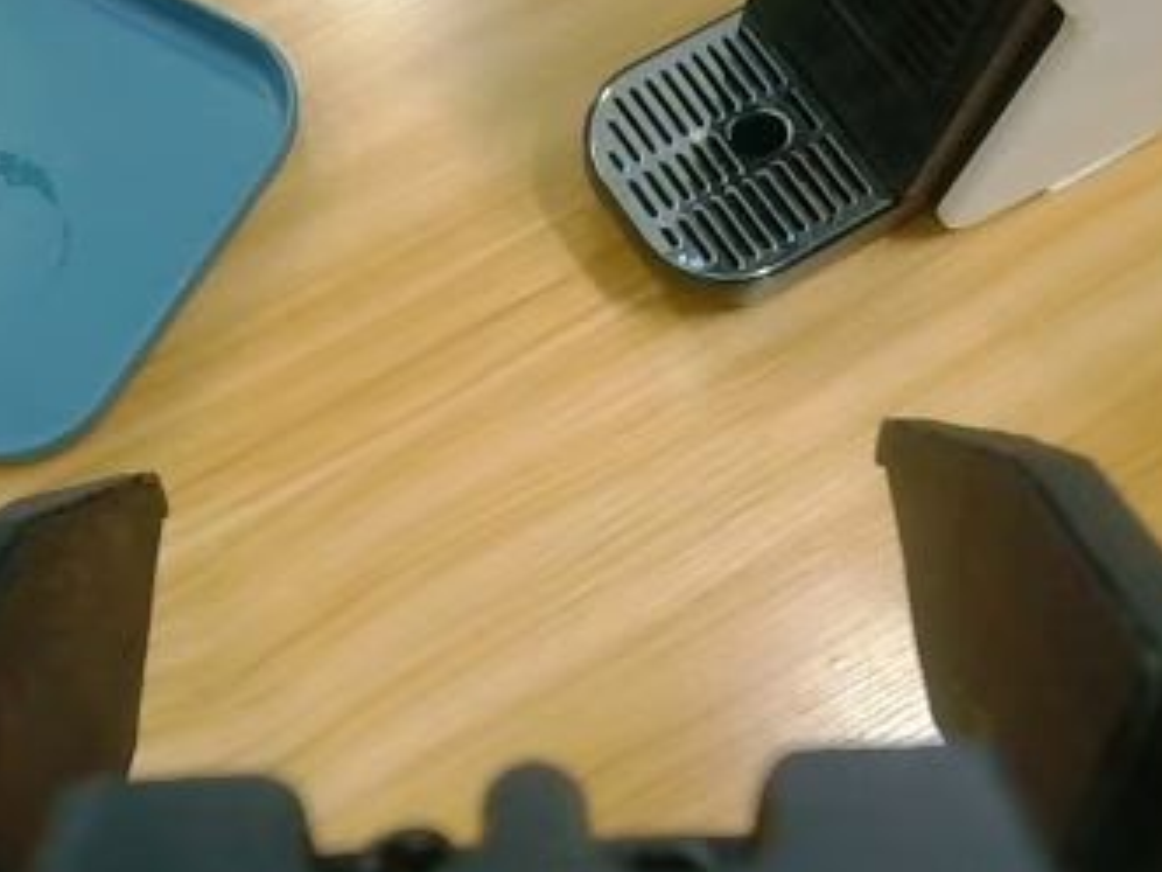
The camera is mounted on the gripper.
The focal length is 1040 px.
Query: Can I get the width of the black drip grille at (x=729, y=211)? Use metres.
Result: 0.07
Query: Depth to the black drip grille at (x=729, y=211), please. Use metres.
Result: 0.32
